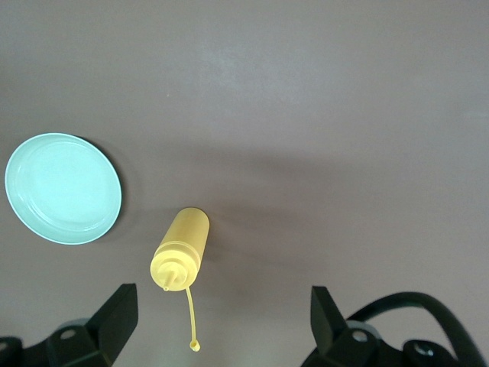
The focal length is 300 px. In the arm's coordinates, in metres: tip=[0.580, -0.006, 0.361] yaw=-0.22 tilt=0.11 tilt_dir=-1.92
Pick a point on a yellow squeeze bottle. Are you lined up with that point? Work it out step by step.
Yellow squeeze bottle: pixel (176, 264)
Spot straight below the gripper: (240, 173)
Gap right in the image ≈ -0.080 m
Gap up in the image ≈ -0.085 m
Image right, in the arm's axes = (cos(yaw), sin(yaw)) = (cos(-0.22), sin(-0.22)) = (0.976, -0.218)
Image up, in the arm's axes = (-sin(yaw), cos(yaw)) = (0.218, 0.976)
Move = gap right × image right + gap up × image up = -0.080 × (0.976, -0.218) + (-0.085) × (0.218, 0.976) = (-0.097, -0.066) m
New position = tip + move = (0.580, -0.006) + (-0.097, -0.066) = (0.483, -0.072) m
Length of the move = √((-0.097)² + (-0.066)²) = 0.117 m
Lined up (within 0.02 m)? 0.117 ≥ 0.02, so no
